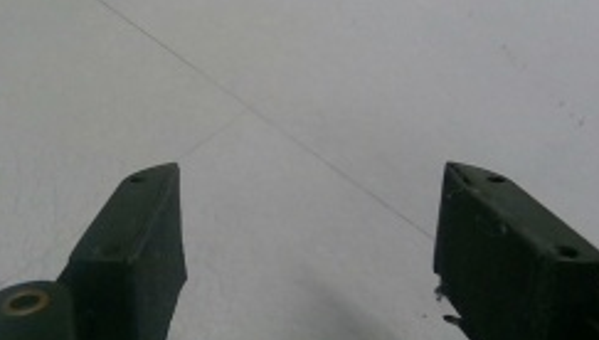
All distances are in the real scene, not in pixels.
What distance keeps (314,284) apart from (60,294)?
83 millimetres

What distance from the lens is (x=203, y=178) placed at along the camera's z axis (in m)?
0.162

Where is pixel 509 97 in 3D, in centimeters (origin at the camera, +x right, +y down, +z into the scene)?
(7.1, -2.5, 18.7)

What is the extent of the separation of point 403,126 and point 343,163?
0.026 metres

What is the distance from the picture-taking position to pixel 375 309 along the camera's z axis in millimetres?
138

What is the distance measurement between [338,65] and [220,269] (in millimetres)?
90

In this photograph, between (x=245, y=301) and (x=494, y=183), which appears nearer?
(x=494, y=183)

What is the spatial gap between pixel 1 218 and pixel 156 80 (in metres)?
0.070

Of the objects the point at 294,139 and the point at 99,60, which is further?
the point at 99,60

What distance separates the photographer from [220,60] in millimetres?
195

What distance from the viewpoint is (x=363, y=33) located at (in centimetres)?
20.7

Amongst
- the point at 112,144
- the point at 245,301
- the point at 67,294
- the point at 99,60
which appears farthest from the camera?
the point at 99,60

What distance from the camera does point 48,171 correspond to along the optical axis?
16.2cm

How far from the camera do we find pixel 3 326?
0.200 ft

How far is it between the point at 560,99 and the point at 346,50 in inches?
2.94

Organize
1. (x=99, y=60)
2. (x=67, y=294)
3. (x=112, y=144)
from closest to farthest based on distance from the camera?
(x=67, y=294) → (x=112, y=144) → (x=99, y=60)

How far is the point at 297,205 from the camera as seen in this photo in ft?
0.514

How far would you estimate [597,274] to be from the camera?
0.069 m

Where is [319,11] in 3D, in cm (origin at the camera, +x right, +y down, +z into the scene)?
(0.7, -6.3, 21.4)

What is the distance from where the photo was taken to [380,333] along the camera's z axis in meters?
0.134

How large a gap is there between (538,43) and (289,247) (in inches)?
5.03

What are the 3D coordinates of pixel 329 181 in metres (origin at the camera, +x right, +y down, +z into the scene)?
(0.009, 0.003, 0.162)

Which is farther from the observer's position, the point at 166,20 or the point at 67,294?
the point at 166,20
